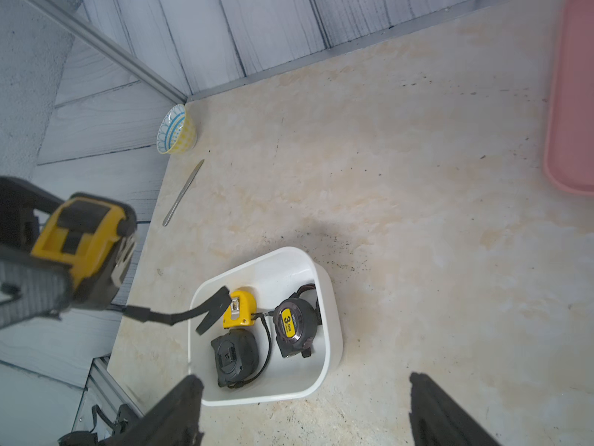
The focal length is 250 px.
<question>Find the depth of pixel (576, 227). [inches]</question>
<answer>8.6 inches from the camera.</answer>
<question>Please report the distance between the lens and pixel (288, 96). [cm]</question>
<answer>It's about 49.2 centimetres away.</answer>
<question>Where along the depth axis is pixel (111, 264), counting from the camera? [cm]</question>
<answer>12.6 centimetres or so.</answer>
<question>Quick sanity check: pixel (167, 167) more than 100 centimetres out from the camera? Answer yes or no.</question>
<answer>No</answer>
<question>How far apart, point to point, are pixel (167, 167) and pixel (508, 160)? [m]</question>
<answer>Estimated: 0.737 metres.</answer>
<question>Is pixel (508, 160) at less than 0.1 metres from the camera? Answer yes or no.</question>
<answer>No</answer>
